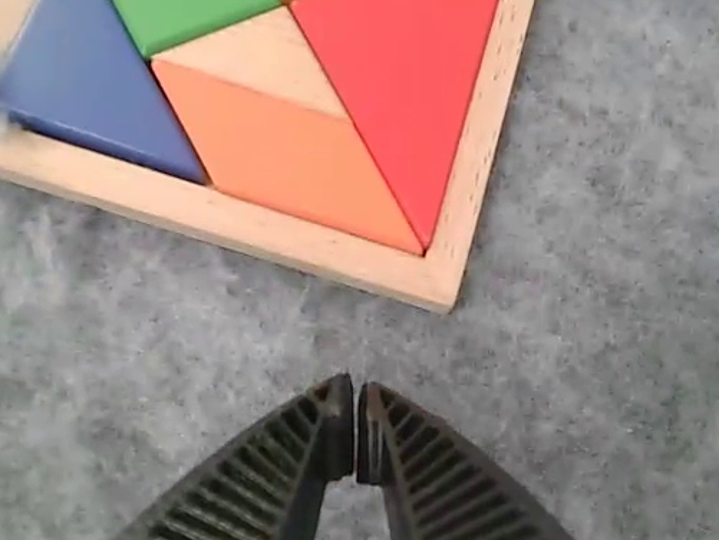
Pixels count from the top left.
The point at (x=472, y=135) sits 6.4 in from the camera.
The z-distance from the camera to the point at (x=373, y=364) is 6.0 in.
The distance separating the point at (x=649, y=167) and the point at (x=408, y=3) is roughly 3.0 in.
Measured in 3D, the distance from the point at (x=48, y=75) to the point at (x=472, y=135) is 4.0 in.
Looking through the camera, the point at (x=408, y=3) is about 6.7 in away.
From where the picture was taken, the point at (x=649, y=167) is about 6.8 in away.
